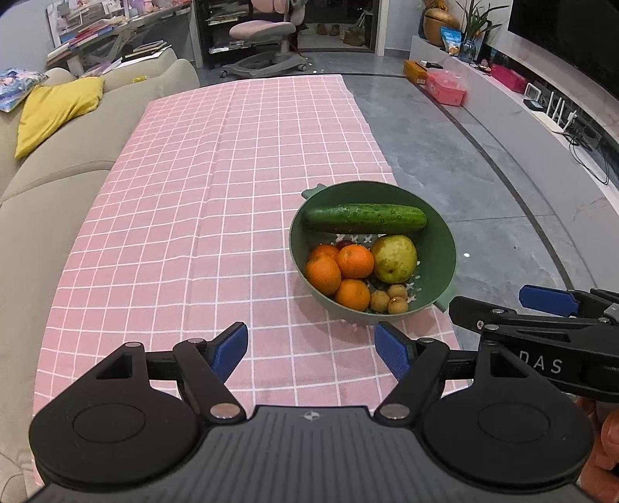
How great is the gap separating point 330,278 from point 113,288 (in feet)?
1.095

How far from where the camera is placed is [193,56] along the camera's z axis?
2007 mm

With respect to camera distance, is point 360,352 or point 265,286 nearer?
point 360,352

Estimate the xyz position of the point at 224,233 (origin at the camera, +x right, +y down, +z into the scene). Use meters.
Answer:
(-0.137, -0.041, 0.430)

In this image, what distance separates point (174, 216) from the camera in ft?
1.488

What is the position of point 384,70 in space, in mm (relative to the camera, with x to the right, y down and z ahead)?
(597, -1593, 1999)

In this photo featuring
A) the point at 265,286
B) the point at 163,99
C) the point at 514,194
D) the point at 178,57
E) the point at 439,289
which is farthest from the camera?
the point at 178,57

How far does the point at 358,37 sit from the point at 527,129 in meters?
2.397

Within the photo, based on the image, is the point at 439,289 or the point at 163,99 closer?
the point at 439,289

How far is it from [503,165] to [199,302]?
1577mm

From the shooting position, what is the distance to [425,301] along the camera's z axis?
318mm

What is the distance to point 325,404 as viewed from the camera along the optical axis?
0.961ft

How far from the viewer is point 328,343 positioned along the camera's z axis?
33.4 centimetres

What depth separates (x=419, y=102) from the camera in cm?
161.9

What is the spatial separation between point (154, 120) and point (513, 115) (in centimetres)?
171.8

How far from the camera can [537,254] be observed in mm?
919

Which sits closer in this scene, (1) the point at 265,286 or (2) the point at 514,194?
(1) the point at 265,286

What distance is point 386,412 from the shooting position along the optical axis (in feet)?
0.199

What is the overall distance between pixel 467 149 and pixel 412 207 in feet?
4.227

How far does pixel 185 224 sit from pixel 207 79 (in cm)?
211.3

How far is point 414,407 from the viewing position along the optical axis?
0.061 m

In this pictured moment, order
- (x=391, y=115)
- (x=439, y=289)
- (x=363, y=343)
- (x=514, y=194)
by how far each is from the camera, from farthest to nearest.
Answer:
1. (x=391, y=115)
2. (x=514, y=194)
3. (x=363, y=343)
4. (x=439, y=289)

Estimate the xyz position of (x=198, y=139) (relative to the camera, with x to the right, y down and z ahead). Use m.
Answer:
(-0.267, -0.281, 0.595)
